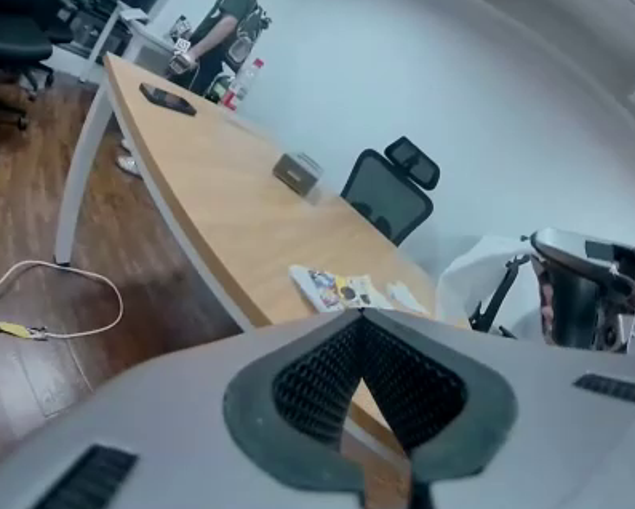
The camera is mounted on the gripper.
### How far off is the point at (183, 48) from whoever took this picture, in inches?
34.3 inches

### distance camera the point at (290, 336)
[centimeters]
9.7 centimeters

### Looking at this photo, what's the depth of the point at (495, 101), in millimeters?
1196 millimeters

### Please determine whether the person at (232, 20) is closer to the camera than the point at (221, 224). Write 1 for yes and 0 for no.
0

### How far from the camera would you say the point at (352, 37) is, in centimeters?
147.1 centimeters

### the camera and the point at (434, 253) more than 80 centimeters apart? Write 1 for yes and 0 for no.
1

